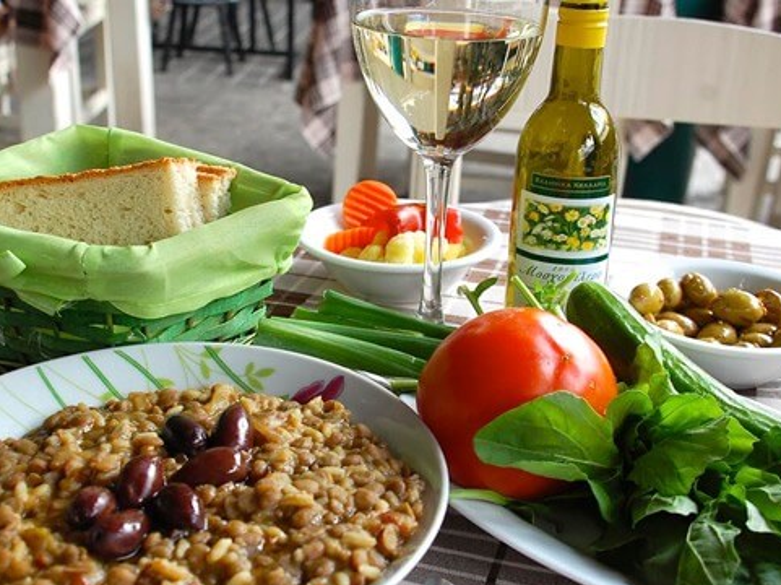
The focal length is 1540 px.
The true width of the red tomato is 8.3 cm.
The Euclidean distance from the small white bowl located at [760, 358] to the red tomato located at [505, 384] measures 17.4 cm.
